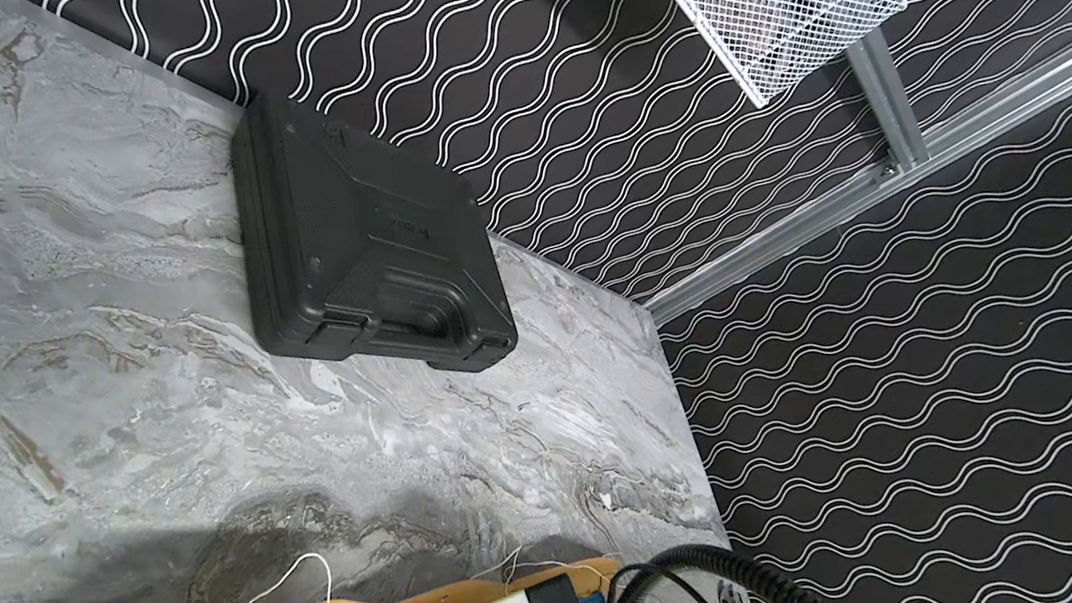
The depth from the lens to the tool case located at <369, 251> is 41.7 centimeters.
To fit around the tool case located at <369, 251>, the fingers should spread 22.4 centimeters.
